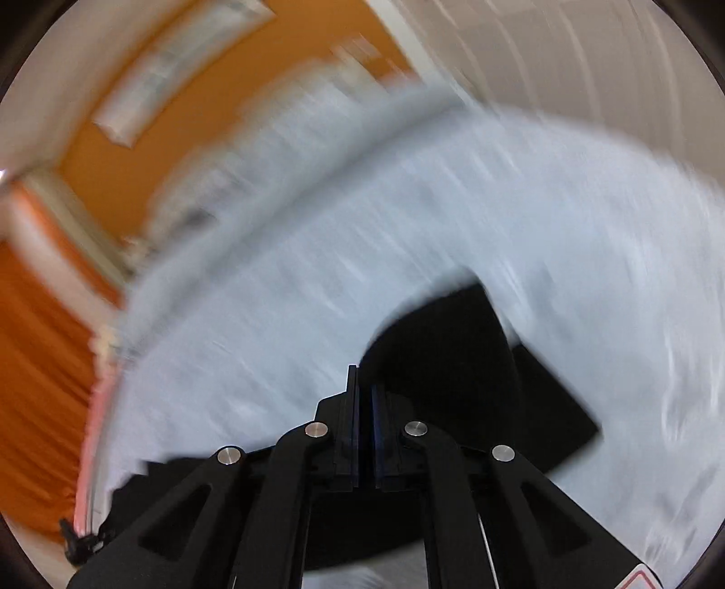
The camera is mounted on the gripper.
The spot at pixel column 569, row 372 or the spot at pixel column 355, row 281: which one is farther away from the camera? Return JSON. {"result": "spot at pixel column 355, row 281"}
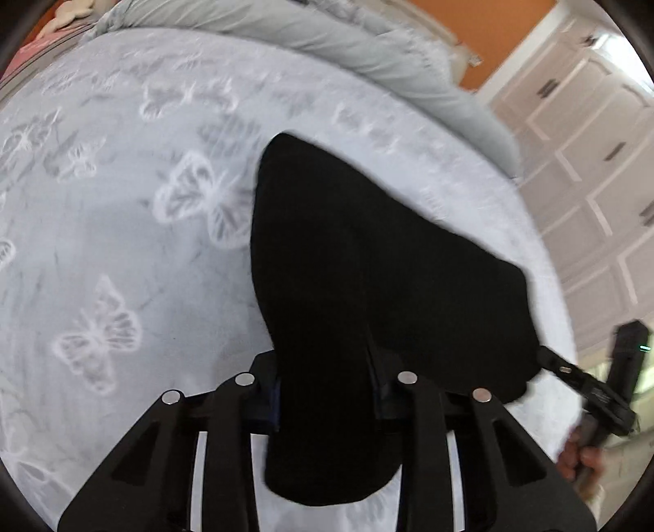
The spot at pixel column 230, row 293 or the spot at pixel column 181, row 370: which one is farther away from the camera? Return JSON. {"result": "spot at pixel column 230, row 293"}
